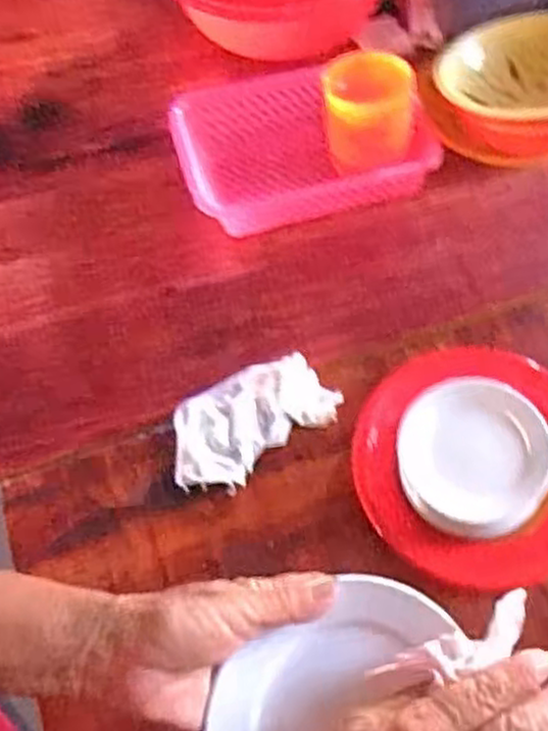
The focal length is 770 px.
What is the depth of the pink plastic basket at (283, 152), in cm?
99.9
